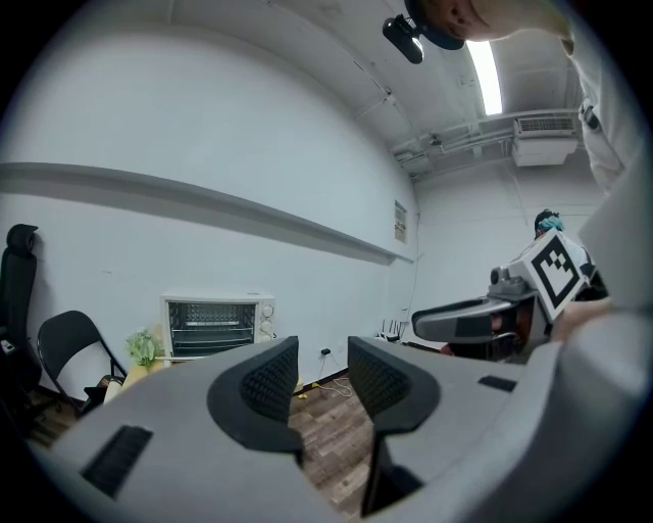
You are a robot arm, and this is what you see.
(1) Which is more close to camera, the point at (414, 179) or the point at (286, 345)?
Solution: point at (286, 345)
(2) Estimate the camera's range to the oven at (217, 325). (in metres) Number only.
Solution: 0.66
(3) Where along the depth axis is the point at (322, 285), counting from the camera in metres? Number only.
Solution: 1.35
